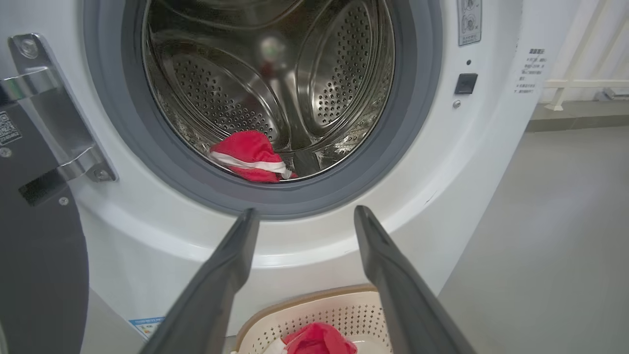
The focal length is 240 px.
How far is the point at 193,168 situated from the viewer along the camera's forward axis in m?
0.302

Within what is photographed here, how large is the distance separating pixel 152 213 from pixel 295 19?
44.4 cm

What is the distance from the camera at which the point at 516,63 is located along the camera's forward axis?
0.242 m

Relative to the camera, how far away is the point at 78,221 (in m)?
0.222

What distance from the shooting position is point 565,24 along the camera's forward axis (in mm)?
225

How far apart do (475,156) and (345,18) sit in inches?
15.62

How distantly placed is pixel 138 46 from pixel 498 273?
2.743 feet

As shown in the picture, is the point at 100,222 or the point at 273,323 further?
the point at 273,323

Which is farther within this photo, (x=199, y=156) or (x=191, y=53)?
(x=191, y=53)

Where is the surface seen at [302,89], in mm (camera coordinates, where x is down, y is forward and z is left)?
(-241, 561, 26)

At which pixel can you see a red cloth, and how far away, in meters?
[250,155], 0.360 meters

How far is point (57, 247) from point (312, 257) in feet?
0.954

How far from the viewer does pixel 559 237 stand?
69.7cm

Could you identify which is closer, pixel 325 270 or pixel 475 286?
pixel 325 270

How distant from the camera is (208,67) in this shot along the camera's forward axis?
531 millimetres

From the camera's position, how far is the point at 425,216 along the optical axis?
0.357 m

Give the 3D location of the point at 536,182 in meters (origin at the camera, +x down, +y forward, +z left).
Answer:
(-0.036, 0.928, -0.895)

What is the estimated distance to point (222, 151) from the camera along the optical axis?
349 mm
